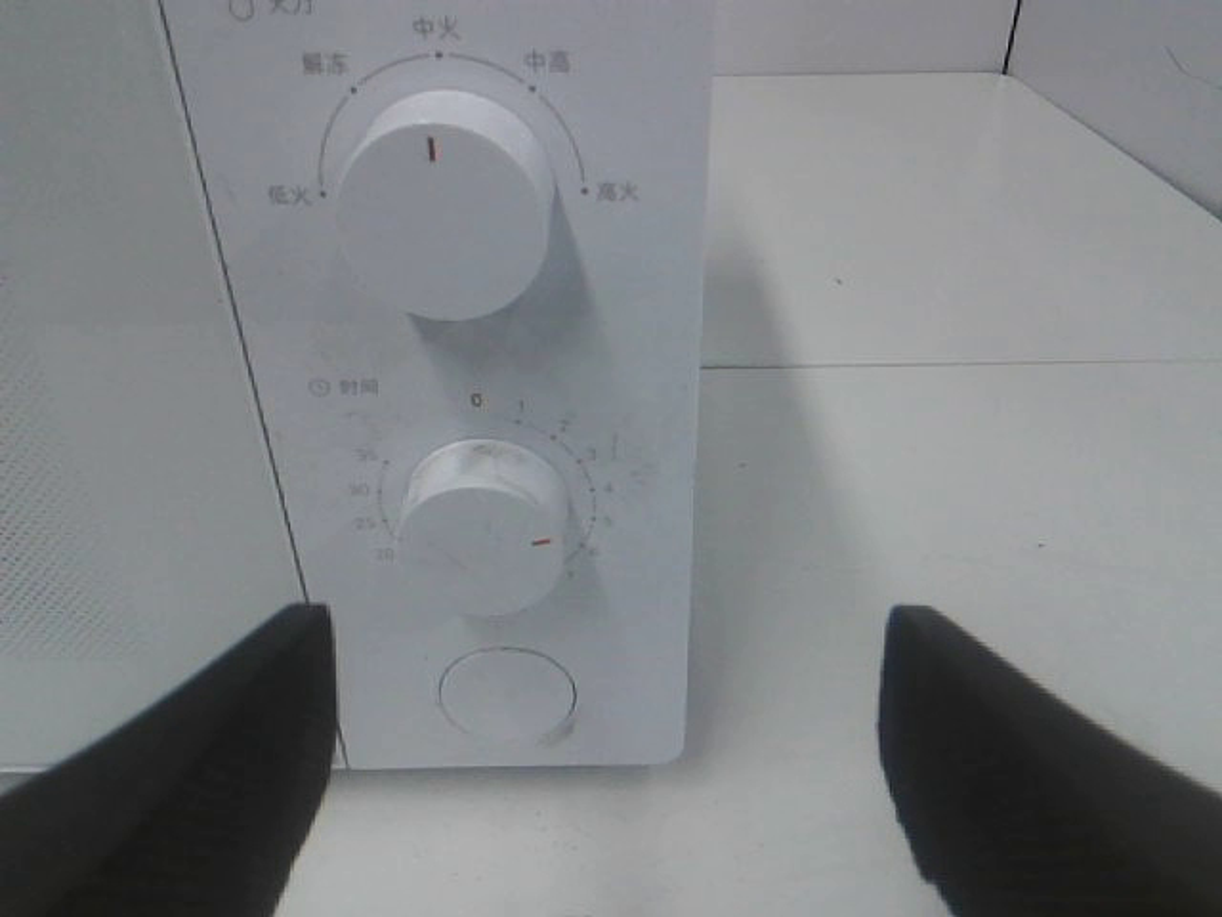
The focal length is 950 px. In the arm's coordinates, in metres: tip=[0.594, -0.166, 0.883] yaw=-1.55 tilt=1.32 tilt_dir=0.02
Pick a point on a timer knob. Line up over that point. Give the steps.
Timer knob: at (487, 526)
Going straight down, the gripper lands: below the picture
Gap right in the picture ≈ -0.024 m
Gap up in the picture ≈ 0.070 m
Picture right, in the arm's axes = (cos(yaw), sin(yaw)) = (cos(-1.55), sin(-1.55)) = (0.021, -1.000)
Picture up, in the arm's axes = (-sin(yaw), cos(yaw)) = (1.000, 0.021)
Move = gap right * picture right + gap up * picture up = -0.024 * (0.021, -1.000) + 0.070 * (1.000, 0.021) = (0.069, 0.025) m
Goal = tip + move = (0.594, -0.166) + (0.069, 0.025) = (0.663, -0.141) m
Distance to move = sqrt(0.069^2 + 0.025^2) = 0.073 m
Lined up to begin with (within 0.02 m)? 0.073 >= 0.02, so no
